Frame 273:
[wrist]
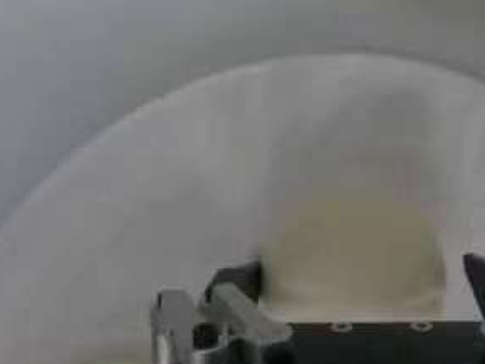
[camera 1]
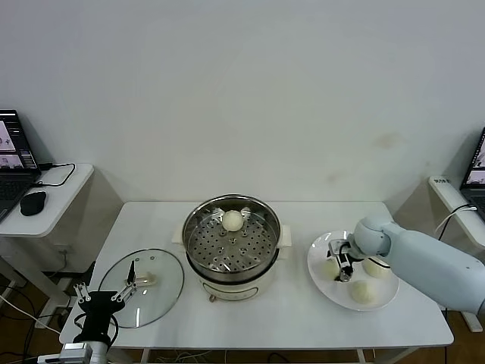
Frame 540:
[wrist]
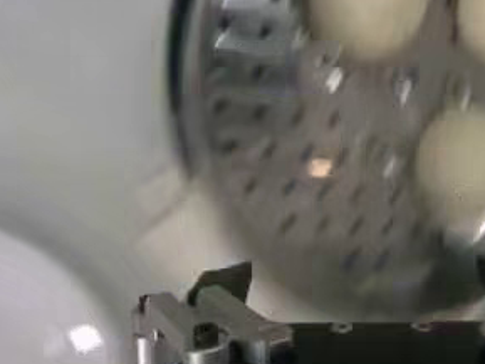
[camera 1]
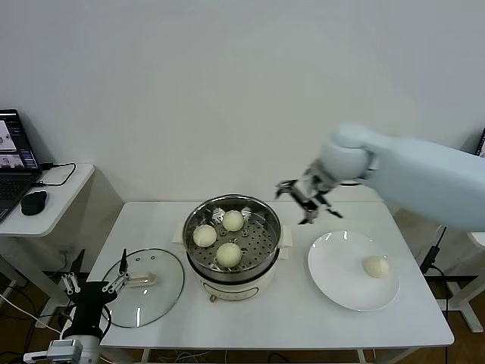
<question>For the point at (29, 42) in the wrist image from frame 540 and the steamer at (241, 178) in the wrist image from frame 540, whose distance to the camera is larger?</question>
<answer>point at (29, 42) in the wrist image from frame 540</answer>
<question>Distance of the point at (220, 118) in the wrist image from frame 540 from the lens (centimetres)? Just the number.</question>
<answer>33.0</answer>
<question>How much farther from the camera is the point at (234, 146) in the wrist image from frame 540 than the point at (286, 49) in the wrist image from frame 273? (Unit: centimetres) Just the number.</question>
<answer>10.3</answer>
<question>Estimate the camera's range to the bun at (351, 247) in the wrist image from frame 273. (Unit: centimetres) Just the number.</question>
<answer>22.7</answer>
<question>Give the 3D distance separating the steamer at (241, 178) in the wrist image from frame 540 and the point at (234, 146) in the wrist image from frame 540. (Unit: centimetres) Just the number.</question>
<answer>2.0</answer>
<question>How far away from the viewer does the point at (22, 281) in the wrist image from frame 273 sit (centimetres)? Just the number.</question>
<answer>21.8</answer>
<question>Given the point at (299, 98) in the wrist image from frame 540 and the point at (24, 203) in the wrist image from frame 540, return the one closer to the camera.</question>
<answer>point at (299, 98) in the wrist image from frame 540</answer>
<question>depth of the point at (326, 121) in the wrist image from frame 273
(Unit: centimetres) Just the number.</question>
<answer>21.9</answer>
